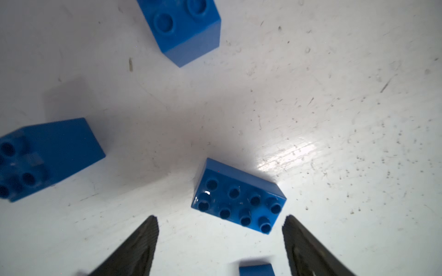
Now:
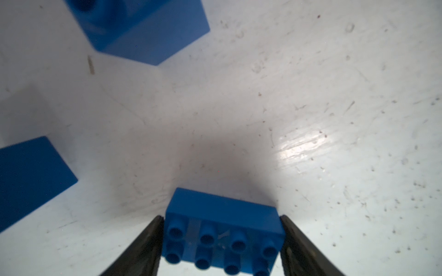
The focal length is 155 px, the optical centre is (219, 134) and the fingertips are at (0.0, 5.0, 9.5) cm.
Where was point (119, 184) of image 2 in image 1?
[140, 159]
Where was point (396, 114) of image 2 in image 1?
[340, 107]
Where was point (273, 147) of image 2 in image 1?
[261, 129]
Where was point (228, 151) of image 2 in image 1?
[229, 132]
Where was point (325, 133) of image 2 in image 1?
[296, 119]
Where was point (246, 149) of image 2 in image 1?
[241, 130]
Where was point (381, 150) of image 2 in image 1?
[333, 132]
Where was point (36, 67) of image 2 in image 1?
[87, 64]
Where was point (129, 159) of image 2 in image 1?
[151, 137]
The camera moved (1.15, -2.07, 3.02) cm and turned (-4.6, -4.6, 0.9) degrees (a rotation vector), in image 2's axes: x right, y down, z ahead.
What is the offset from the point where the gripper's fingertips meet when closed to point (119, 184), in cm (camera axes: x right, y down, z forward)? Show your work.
Match in image 1: (140, 159)
Lens distortion: small
With the camera's turn undone = (140, 159) rotated by (4.6, 4.6, -0.9) degrees = (156, 147)
Shift in x = 156 - 119 = 37 px
Pixels from centre = 156 - 219 = -63 px
Depth = (focal length × move right - pixels from centre × move ahead) / shift = (155 × 1.15 - (-63) × 3.02) / 37 = (178.25 - (-190.26)) / 37 = 368.51 / 37 = 10.0 cm
Right of the camera ≈ -6.5 cm
Down from the camera ≈ 3.0 cm
Offset = (right, down, depth) - fingertips = (-6.5, 3.0, 10.0) - (0.0, 5.0, 9.5) = (-6.5, -2.0, 0.5) cm
Between the fingers? no
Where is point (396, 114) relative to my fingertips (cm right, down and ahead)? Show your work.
Match in image 1: (340, 107)
Lens distortion: small
With the camera's turn undone = (340, 107) rotated by (4.6, 4.6, -0.9) degrees = (363, 89)
Shift in x = 363 - 396 = -33 px
Pixels from centre = 363 - 219 = 144 px
Depth = (focal length × move right - pixels from centre × move ahead) / shift = (155 × 1.15 - 144 × 3.02) / (-33) = (178.25 - 434.88) / (-33) = -256.63 / (-33) = 7.8 cm
Right of the camera = (x - centre x) × depth / focal length = (396 - 219) × 7.8 / 155 = 8.9 cm
Down from the camera = (y - centre y) × depth / focal length = (114 - 134) × 7.8 / 155 = -1.0 cm
Offset = (right, down, depth) - fingertips = (8.9, -1.0, 7.8) - (0.0, 5.0, 9.5) = (8.9, -6.0, -1.7) cm
Between the fingers? no
